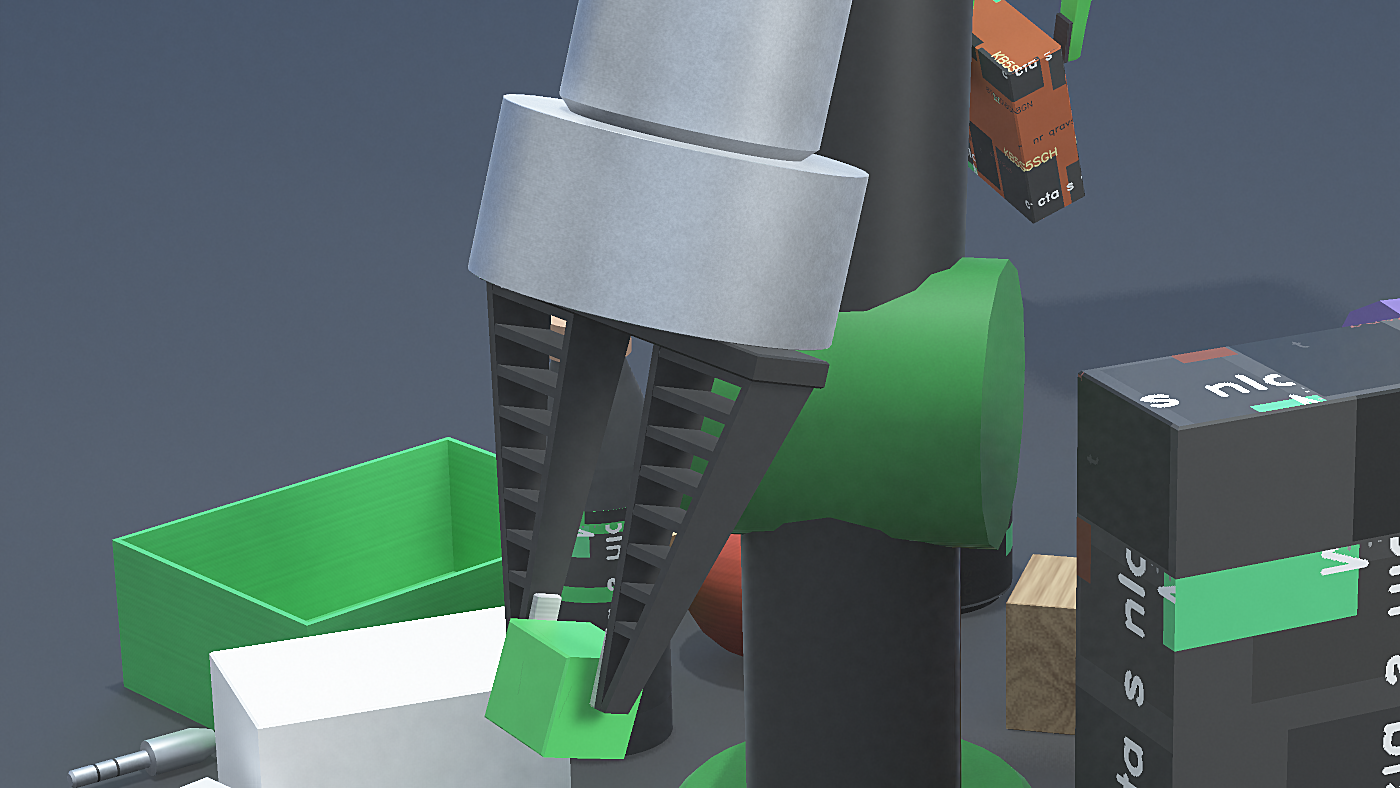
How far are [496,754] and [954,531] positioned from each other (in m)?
0.187

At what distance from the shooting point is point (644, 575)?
0.833m

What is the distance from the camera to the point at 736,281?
79.9 cm

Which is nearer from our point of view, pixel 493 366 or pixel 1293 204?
pixel 493 366

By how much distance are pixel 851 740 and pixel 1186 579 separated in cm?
16.7

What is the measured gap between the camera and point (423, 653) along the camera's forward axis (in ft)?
4.106

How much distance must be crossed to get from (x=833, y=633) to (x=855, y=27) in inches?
7.29

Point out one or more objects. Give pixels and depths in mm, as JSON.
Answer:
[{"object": "block", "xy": [555, 692], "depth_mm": 834}, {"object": "box", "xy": [1021, 113], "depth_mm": 1683}]

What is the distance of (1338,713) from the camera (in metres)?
1.067

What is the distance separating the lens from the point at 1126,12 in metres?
2.397

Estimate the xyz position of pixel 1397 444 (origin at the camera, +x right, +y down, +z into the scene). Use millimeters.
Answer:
(194, 14, 1049)

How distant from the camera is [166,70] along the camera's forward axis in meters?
2.314

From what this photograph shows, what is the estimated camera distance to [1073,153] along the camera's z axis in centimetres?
171.3

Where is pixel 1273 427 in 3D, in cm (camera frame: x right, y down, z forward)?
(15.7, 0.9, 103.0)

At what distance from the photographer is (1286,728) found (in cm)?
106.1

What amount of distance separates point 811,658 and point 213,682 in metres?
0.221

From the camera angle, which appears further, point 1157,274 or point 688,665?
point 1157,274

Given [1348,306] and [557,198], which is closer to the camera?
[557,198]
